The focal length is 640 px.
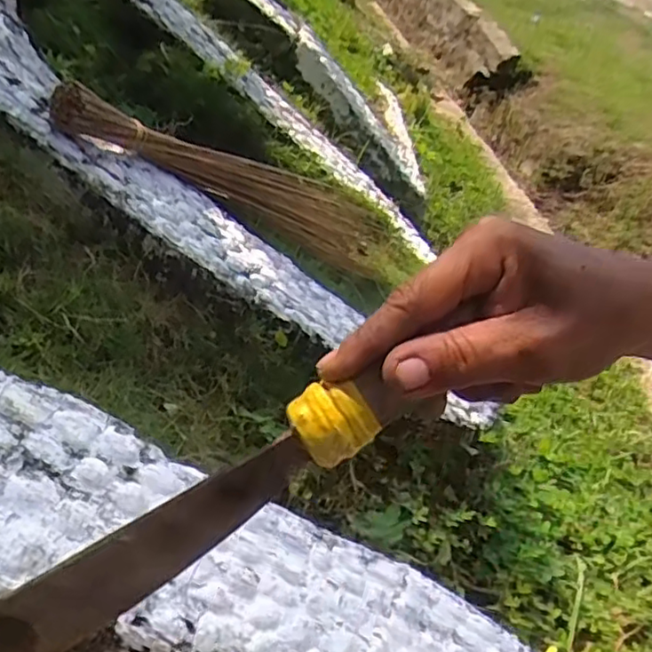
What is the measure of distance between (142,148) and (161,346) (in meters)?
0.242

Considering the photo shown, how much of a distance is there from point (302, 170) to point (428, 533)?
749mm

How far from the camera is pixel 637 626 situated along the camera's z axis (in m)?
1.190

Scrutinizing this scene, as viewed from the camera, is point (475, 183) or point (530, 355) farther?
point (475, 183)

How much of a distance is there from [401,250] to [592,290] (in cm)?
112.9

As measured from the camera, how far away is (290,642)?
0.513 metres

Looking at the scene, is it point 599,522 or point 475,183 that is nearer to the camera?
point 599,522

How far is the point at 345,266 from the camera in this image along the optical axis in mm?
1163

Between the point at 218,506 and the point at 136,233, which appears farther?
the point at 136,233

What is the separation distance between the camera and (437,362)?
23.9 cm

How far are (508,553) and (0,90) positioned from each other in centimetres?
103.9

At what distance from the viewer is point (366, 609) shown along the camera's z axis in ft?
1.936

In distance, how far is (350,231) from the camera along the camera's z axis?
3.908ft

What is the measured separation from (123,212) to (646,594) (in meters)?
1.200

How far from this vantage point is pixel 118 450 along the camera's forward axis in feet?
1.691

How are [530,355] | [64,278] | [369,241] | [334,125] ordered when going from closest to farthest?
[530,355], [64,278], [369,241], [334,125]

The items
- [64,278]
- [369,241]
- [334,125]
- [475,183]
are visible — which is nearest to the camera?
[64,278]

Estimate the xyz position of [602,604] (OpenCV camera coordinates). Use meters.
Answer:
(0.513, 0.516, 1.192)

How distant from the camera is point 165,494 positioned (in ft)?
1.714

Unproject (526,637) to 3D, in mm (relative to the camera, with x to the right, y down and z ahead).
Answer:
(329, 512, 1058)

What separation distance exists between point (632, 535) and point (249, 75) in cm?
124.1

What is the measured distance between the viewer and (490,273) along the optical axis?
9.52 inches

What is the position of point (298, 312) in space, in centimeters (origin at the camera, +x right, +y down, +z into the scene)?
(-3.7, -1.8, 85.9)
